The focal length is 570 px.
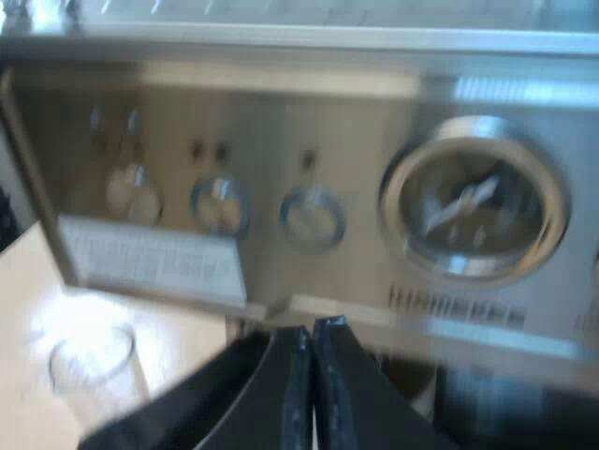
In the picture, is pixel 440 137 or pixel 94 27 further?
pixel 94 27

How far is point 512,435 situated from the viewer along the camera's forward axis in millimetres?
347

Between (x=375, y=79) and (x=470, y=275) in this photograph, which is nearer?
(x=375, y=79)

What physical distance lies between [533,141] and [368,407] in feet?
0.284

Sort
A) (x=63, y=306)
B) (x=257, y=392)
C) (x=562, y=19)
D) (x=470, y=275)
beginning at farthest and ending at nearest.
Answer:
(x=63, y=306), (x=470, y=275), (x=562, y=19), (x=257, y=392)

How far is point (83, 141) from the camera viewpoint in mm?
183

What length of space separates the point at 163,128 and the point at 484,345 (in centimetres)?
11.8

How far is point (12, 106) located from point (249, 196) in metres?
0.083

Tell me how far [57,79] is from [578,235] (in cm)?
15.5

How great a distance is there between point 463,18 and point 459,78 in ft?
0.067

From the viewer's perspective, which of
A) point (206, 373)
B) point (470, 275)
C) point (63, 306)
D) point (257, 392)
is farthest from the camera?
point (63, 306)

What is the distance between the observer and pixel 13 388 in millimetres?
487

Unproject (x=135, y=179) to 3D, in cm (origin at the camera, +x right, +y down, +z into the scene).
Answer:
(-5.5, -1.8, 18.4)

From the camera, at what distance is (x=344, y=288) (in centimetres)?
18.3

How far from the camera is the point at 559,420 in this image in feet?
1.079

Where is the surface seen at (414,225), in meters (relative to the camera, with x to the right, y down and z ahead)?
(0.030, -0.003, 0.163)

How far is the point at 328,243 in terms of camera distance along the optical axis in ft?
0.574

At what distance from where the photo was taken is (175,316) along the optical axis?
1.777 ft

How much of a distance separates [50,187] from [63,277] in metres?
0.043

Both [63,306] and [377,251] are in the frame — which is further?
[63,306]

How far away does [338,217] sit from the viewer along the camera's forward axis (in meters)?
0.168

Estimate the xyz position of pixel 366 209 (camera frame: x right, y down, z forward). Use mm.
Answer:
(17, -7, 164)

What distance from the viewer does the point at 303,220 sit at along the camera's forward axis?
17.3 cm
